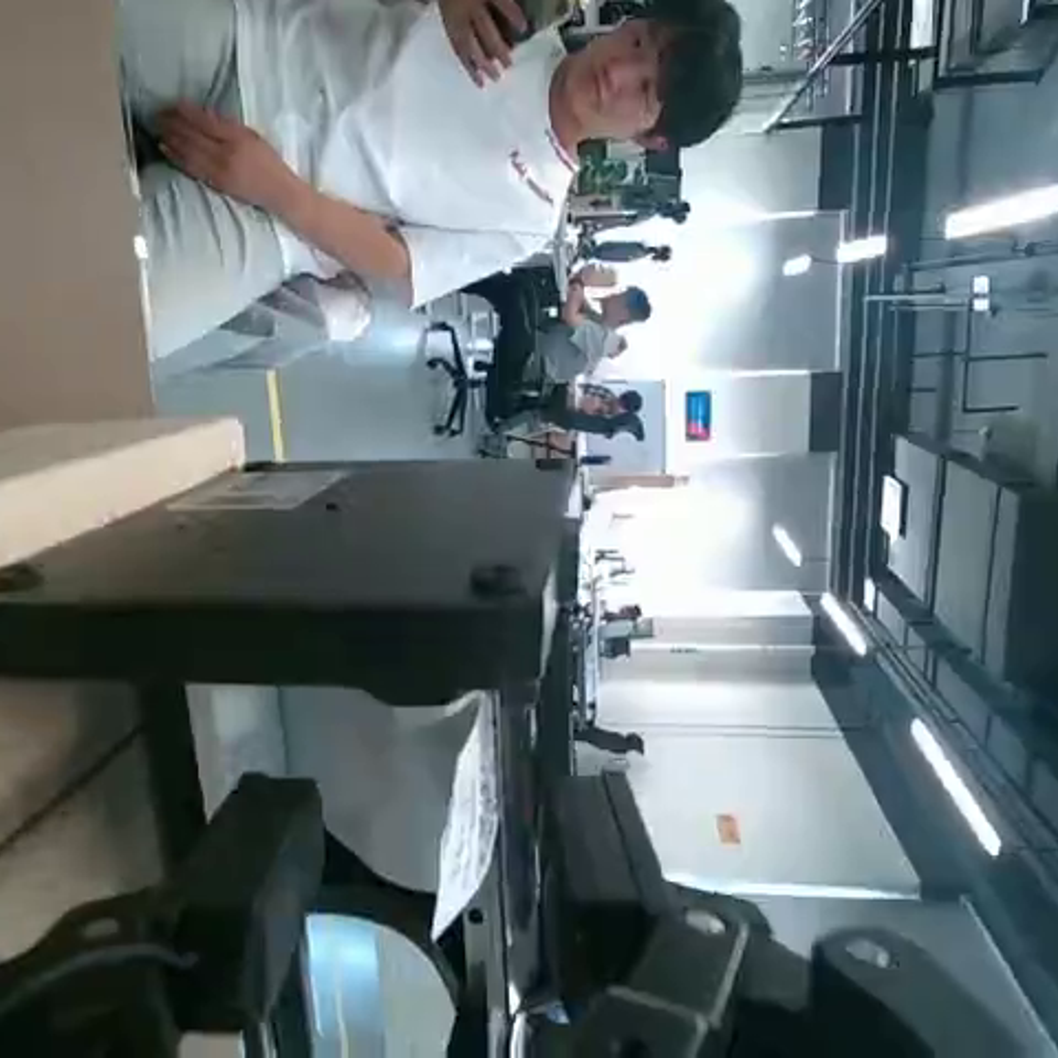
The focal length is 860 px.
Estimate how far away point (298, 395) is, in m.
2.68
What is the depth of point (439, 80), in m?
1.16
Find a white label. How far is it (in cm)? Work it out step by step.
Position in the image: (472, 825)
Edges: (451, 923), (494, 707)
Apparent span = sqrt((494 - 451)**2 + (923 - 707)**2) = 220 px
Physical span ~ 5.3 cm
Depth = focal length * physical span / apparent span = 860 * 5.3 / 220 = 20.7 cm
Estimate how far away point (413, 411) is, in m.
4.03
